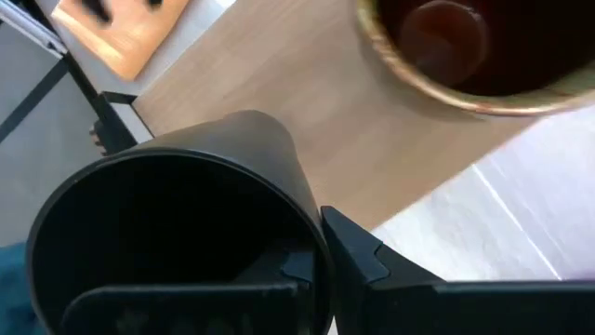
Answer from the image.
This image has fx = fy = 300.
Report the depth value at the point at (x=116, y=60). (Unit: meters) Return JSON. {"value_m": 0.401}
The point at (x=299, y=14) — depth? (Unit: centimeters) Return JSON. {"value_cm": 21.6}
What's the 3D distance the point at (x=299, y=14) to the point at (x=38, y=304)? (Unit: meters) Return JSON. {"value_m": 0.213}
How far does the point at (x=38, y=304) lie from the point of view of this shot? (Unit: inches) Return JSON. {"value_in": 3.1}
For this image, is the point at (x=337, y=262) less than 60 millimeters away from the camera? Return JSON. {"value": false}
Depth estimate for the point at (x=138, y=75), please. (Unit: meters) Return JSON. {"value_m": 0.417}
